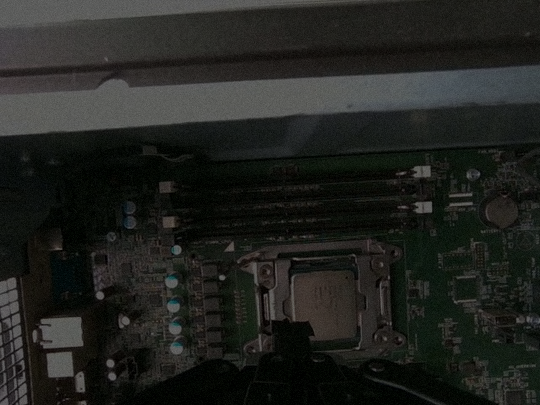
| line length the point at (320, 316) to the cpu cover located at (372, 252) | 5cm |
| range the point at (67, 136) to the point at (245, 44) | 10cm |
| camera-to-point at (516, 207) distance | 20cm |
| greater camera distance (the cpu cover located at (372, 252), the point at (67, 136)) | the cpu cover located at (372, 252) |
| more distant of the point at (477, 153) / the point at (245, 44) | the point at (477, 153) |
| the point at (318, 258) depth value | 20cm |
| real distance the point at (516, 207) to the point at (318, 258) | 13cm |
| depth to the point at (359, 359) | 21cm |
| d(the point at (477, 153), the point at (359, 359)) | 15cm |
